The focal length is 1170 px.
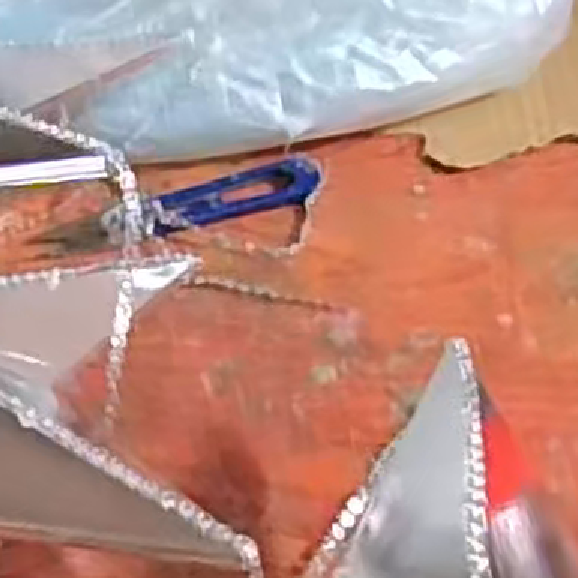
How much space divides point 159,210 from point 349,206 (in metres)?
0.078

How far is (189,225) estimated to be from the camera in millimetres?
467

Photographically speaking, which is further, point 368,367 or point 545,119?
point 545,119

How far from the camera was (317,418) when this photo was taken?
1.324 ft

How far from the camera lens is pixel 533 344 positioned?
0.434 metres

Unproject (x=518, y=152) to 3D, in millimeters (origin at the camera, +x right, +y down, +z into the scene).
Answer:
(99, -60, 514)

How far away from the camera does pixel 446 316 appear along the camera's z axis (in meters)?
0.442

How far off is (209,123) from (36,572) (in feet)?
0.673

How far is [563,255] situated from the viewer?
1.533 ft

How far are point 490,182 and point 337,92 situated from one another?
75 mm

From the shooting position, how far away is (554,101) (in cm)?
54.3

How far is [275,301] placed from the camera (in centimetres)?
44.3

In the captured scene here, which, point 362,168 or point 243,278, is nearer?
point 243,278

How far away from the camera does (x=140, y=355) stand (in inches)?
16.65

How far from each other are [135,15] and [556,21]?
0.185 meters

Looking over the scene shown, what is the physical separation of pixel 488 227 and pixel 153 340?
5.74 inches

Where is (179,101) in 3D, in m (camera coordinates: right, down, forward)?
(-0.045, -0.078, 0.480)

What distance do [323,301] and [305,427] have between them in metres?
0.061

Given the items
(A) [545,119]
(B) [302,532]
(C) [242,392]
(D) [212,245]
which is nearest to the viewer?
(B) [302,532]

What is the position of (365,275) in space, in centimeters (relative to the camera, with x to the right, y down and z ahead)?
(2.9, -0.5, 45.8)

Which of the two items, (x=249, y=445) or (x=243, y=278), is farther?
(x=243, y=278)

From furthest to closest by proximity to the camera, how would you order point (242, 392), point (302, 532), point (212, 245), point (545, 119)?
point (545, 119), point (212, 245), point (242, 392), point (302, 532)

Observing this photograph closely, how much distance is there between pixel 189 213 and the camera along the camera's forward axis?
0.474m
